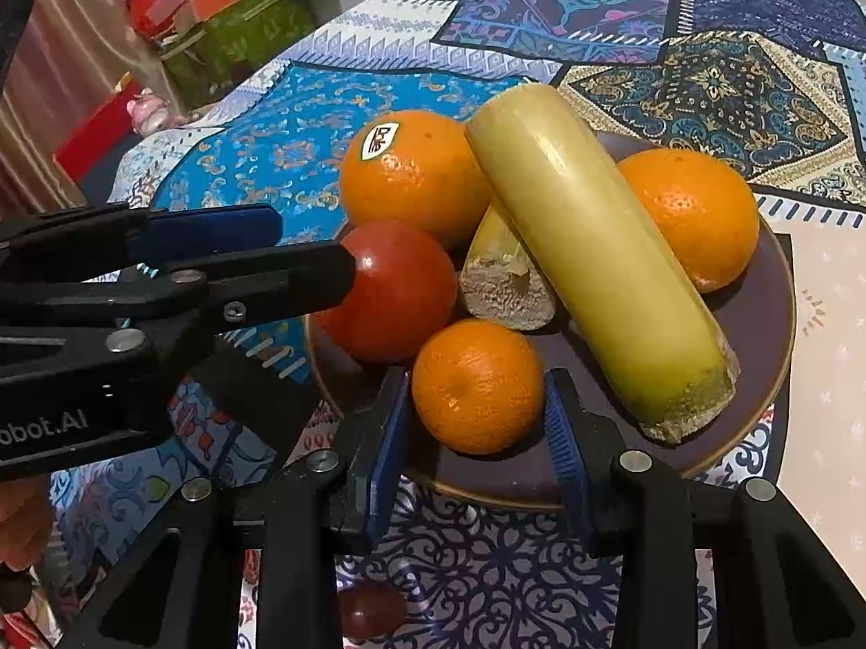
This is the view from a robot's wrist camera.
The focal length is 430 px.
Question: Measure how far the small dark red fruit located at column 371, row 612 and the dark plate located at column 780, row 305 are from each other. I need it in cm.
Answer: ~17.1 cm

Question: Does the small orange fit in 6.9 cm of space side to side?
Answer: yes

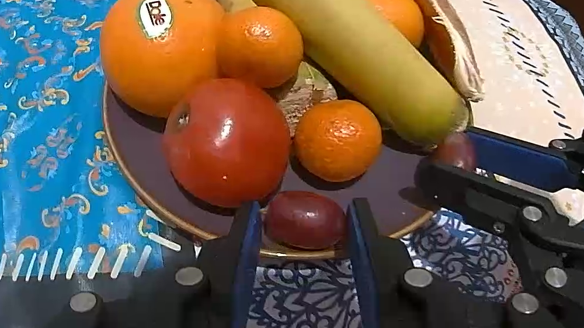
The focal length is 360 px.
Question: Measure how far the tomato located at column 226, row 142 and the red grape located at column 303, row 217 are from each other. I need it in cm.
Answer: ~3.6 cm

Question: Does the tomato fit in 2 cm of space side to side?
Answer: no

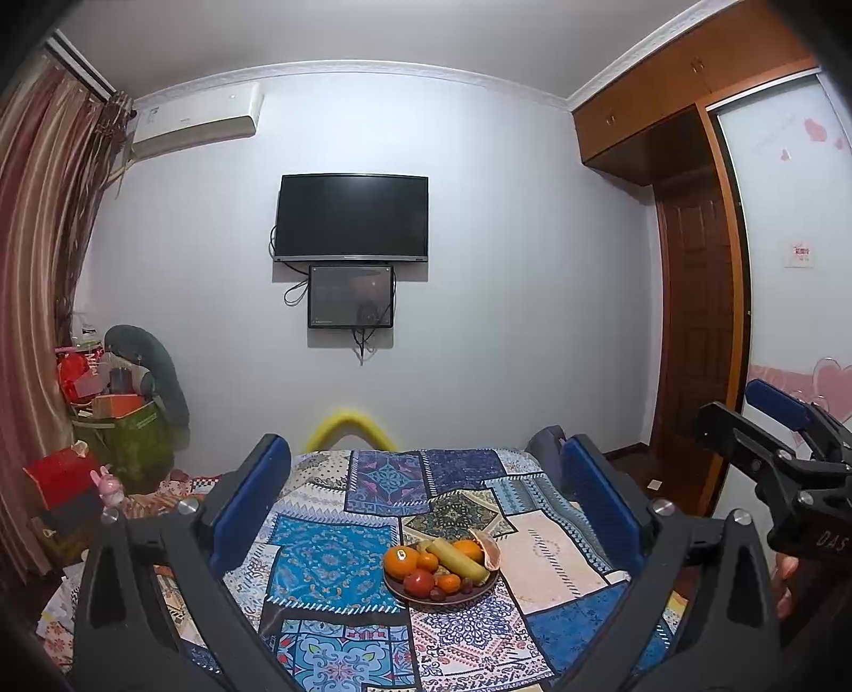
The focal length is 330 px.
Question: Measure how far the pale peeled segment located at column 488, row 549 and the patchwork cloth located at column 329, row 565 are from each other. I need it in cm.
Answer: ~27.6 cm

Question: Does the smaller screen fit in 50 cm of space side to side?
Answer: yes

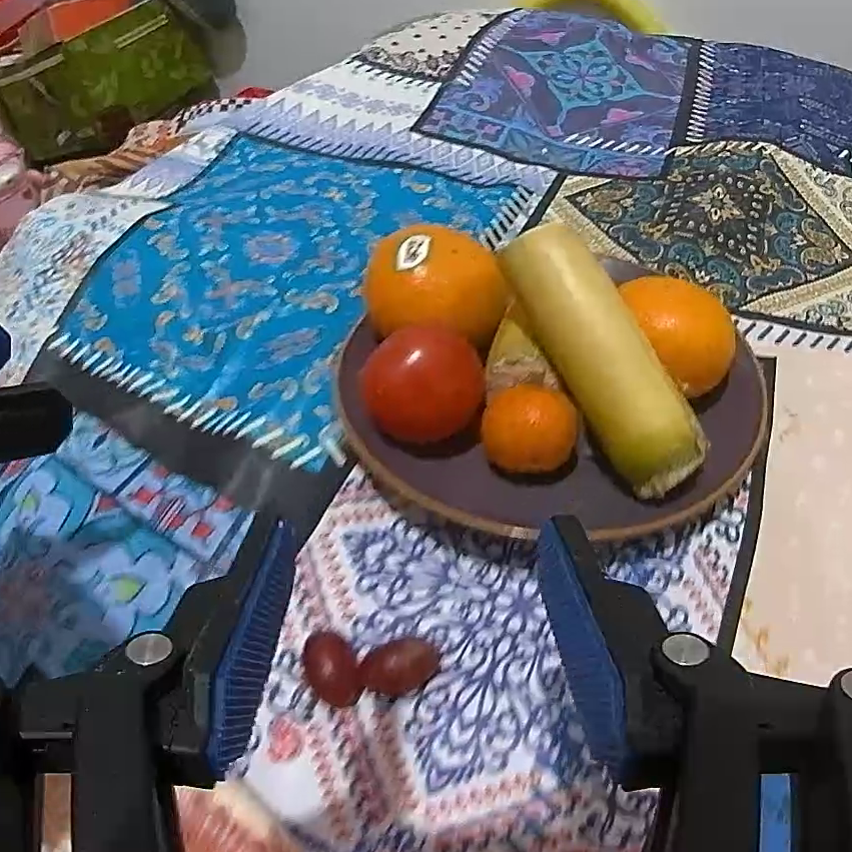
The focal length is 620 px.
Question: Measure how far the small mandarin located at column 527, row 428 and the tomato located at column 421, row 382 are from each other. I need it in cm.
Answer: ~4.2 cm

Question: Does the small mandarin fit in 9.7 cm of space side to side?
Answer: yes

